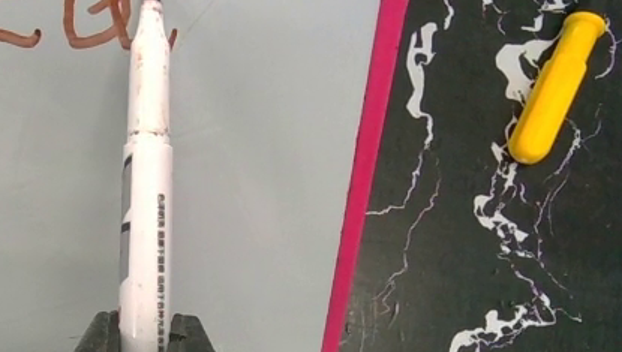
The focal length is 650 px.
**Question:** Give me the range from the camera to the spot at pixel (x=400, y=214).
**Answer:** 0.33 m.

**Question:** What is the depth value of the spot at pixel (x=71, y=238)?
**Answer:** 0.17 m.

**Question:** What's the as-the-crow-flies distance from the spot at pixel (x=246, y=131) to the spot at pixel (x=400, y=214)?
**Answer:** 0.18 m.

**Question:** What's the depth of the spot at pixel (x=562, y=132) in this frame?
**Answer:** 0.36 m.

**Question:** If you stretched a string from the spot at pixel (x=510, y=280) straight to the spot at pixel (x=71, y=238), how long would it be?
**Answer:** 0.23 m.

**Question:** Which is the far one, the spot at pixel (x=325, y=138) or the spot at pixel (x=504, y=301)?
**Answer:** The spot at pixel (x=504, y=301).

